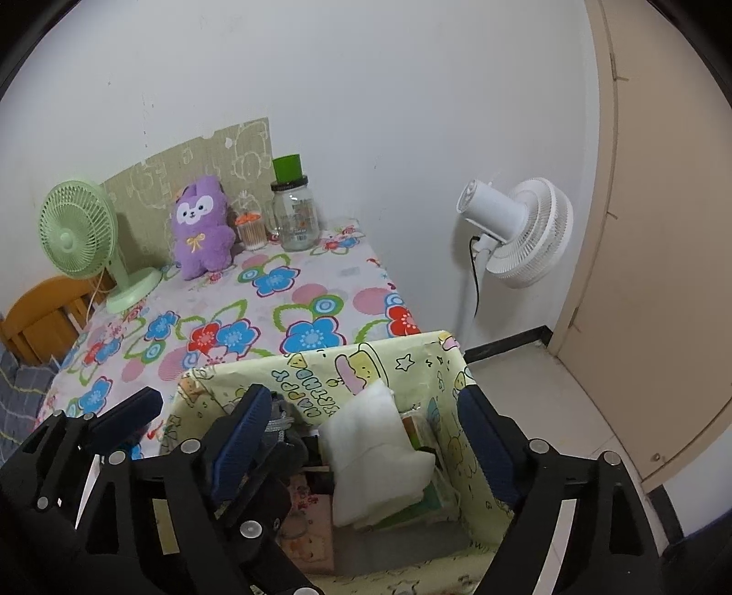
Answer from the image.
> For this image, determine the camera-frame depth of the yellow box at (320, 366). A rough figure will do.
About 18 cm.
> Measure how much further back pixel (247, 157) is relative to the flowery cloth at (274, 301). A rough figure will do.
Pixel (247, 157) is farther by 11 cm.
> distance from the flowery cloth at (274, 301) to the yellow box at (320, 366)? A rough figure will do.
25 cm or so.
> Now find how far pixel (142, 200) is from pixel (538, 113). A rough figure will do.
Around 110 cm, point to point.
